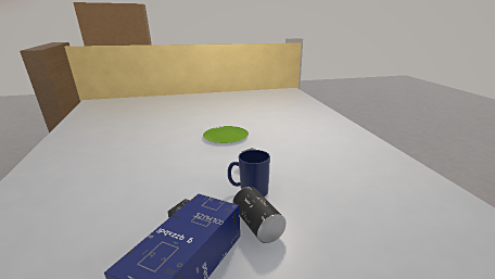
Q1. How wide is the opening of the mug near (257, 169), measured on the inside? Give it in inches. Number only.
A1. 3

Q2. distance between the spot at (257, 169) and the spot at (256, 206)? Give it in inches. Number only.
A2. 5

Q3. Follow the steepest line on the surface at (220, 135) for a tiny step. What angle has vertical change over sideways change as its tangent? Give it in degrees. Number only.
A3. 2

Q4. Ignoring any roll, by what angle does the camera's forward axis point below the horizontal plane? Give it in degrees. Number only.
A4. 23

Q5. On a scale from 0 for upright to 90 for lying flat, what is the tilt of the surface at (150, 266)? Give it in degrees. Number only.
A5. 90

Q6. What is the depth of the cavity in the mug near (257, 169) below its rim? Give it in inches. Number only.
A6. 4

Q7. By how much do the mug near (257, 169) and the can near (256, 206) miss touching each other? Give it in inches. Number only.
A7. 1

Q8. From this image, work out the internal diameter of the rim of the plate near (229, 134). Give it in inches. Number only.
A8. 6

